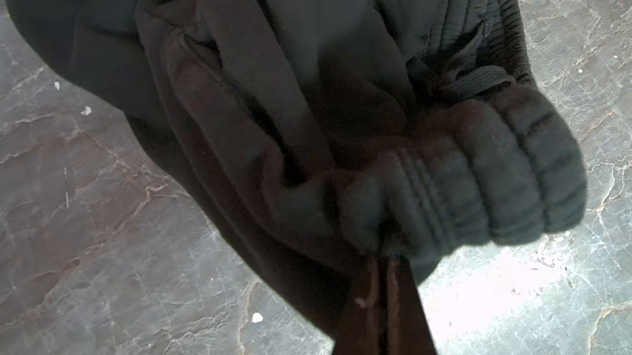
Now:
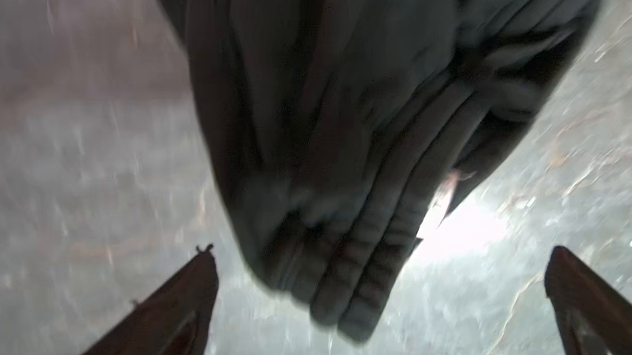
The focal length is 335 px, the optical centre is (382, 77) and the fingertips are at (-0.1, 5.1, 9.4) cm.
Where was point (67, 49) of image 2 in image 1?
[86, 225]
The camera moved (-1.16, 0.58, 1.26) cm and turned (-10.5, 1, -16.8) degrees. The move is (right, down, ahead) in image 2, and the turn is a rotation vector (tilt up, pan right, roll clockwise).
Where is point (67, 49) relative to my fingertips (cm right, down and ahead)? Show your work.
Match in image 1: (86, 225)
Lens distortion: small, but non-square pixels can throw off triangulation
Estimated depth ≈ 21.7 cm
Right of the camera = (x - centre x) * depth / focal length = (67 - 382) * 21.7 / 335 = -20.4 cm
Down from the camera = (y - centre y) * depth / focal length = (49 - 77) * 21.7 / 335 = -1.8 cm
Offset = (right, down, depth) - fingertips = (-20.4, -1.8, 21.7) - (-0.1, 5.1, 9.4) = (-20.3, -6.9, 12.3) cm
Is that point where the fingertips would close? no
